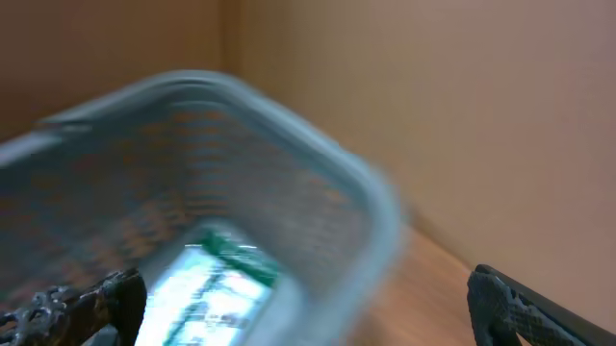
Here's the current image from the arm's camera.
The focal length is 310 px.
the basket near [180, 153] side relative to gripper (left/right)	Left
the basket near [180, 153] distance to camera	0.413 m
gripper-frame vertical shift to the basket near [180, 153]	0.086 m down
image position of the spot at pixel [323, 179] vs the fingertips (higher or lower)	Higher
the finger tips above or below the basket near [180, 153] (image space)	Below
